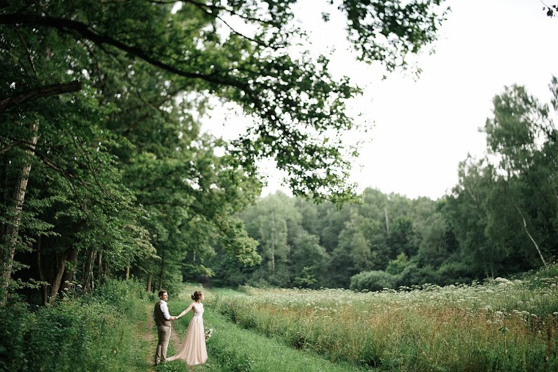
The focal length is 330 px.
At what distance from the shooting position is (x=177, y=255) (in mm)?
28094

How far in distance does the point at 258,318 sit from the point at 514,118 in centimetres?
2858

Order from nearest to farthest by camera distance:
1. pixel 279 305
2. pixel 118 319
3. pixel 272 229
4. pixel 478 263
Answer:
pixel 118 319 → pixel 279 305 → pixel 478 263 → pixel 272 229

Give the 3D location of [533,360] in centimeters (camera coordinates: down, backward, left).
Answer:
(352, -662, -514)

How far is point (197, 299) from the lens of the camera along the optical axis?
8.83m

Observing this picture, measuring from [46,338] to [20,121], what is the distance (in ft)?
15.3

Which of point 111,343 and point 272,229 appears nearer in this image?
point 111,343

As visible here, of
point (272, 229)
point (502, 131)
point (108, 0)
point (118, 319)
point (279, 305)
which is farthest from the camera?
point (272, 229)

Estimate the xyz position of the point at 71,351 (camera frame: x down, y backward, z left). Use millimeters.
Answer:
(3205, -6359, 4023)

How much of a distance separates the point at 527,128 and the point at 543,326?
26254 millimetres

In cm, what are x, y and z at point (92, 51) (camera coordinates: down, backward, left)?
(-227, -554, 316)

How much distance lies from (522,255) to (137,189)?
3419 centimetres

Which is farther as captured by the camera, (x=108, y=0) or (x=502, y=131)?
(x=502, y=131)

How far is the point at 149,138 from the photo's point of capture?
17.6m

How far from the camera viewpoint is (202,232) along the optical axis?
24.8 m

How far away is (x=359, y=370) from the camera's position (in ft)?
26.6

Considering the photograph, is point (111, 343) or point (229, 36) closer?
point (229, 36)

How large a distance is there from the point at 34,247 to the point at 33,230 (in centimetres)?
379

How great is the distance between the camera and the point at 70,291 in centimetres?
1491

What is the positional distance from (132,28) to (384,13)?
3.52m

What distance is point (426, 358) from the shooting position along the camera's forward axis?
761 cm

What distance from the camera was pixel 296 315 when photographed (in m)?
13.5

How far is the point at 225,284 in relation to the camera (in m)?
64.6
